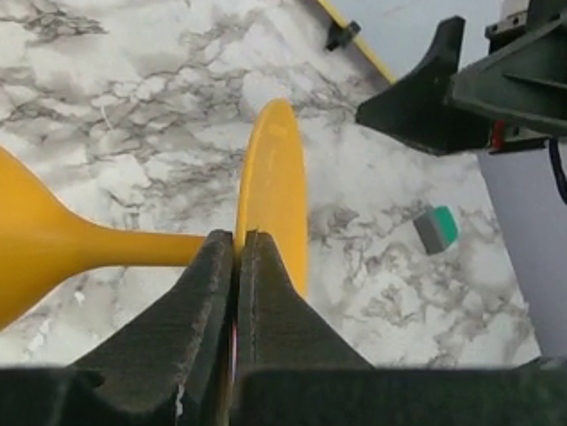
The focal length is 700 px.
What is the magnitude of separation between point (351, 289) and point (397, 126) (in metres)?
0.242

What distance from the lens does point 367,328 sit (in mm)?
671

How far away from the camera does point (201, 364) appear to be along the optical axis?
0.081 meters

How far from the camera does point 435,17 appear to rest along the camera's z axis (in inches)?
29.99

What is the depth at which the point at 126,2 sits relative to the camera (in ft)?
1.851

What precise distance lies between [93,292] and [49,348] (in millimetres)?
49

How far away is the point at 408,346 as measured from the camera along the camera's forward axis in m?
0.710

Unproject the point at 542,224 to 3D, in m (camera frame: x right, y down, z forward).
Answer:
(0.343, 0.014, 0.933)

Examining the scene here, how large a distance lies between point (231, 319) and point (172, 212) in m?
0.439

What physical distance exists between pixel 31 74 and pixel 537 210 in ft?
2.269

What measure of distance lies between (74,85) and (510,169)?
644 millimetres

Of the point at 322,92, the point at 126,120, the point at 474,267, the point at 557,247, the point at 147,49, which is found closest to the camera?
the point at 126,120

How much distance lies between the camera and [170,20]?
596 mm

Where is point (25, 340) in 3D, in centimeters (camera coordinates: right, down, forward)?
(-15.7, 7.8, 43.2)

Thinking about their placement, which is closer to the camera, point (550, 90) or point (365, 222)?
point (550, 90)

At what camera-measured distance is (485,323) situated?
0.830 metres

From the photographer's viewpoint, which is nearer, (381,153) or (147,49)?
(147,49)

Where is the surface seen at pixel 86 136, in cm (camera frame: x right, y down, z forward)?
(-14.3, -5.5, 50.3)

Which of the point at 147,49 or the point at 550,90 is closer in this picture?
the point at 550,90

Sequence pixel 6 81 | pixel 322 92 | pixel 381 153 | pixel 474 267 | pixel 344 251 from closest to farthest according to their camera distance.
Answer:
pixel 6 81, pixel 344 251, pixel 322 92, pixel 381 153, pixel 474 267

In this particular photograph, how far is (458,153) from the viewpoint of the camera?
0.483 metres

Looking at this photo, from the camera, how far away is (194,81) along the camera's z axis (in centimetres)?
59.6

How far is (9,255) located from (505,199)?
0.874 metres
